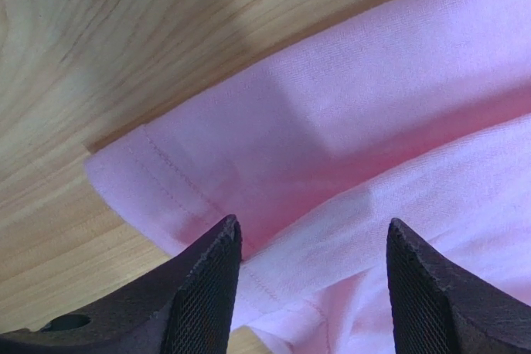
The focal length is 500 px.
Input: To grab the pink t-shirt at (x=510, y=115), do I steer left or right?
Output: I'm going with right.
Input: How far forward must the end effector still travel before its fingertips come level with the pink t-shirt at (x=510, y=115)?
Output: That'd be 1.5 in.
